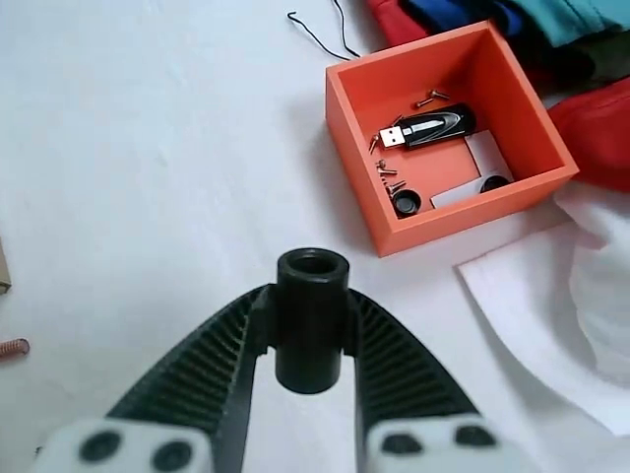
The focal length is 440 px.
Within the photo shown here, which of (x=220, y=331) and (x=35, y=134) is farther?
(x=35, y=134)

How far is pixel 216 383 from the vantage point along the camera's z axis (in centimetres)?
9.3

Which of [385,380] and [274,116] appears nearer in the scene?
[385,380]

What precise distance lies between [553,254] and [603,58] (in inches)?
4.49

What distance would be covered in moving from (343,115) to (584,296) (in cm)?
15.5

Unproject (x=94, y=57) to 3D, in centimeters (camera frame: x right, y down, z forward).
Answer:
(-15.7, -12.3, 30.5)

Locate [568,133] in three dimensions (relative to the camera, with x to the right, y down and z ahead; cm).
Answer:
(13.1, -5.5, 23.8)

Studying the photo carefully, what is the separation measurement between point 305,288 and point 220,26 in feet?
0.834

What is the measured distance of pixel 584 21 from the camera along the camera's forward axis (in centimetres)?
23.8

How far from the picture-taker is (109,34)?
31.0cm

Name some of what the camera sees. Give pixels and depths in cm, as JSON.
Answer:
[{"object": "black sleeve", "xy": [310, 330], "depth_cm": 13.1}]

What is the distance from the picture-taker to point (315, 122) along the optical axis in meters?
0.288

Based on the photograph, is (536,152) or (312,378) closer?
(312,378)

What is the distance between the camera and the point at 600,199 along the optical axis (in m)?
0.230

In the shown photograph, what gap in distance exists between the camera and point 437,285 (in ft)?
0.837

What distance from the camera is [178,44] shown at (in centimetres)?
30.7

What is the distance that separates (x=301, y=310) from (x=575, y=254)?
17.4 cm

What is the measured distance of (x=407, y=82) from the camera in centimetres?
27.1
